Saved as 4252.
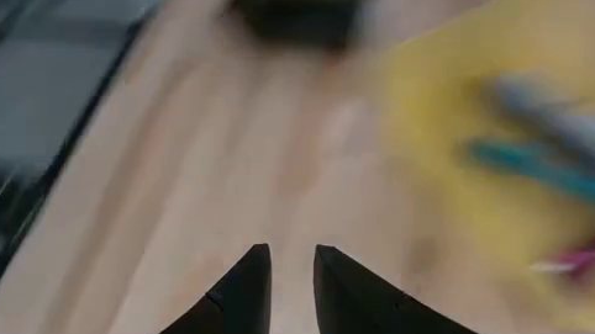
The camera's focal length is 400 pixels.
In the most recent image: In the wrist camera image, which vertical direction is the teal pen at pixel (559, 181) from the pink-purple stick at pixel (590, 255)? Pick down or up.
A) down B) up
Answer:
B
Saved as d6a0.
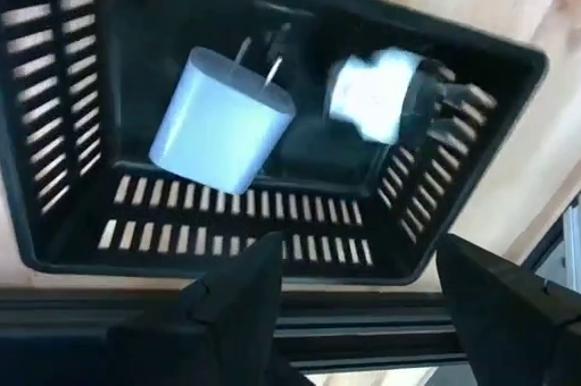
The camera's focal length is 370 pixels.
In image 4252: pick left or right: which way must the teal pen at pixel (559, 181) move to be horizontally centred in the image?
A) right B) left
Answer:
B
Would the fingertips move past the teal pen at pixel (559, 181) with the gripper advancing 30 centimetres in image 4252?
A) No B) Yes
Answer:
B
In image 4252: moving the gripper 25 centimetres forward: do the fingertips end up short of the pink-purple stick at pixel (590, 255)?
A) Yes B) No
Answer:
B
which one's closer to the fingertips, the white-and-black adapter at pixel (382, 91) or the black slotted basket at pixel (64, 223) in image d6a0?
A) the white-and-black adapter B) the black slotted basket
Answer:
A
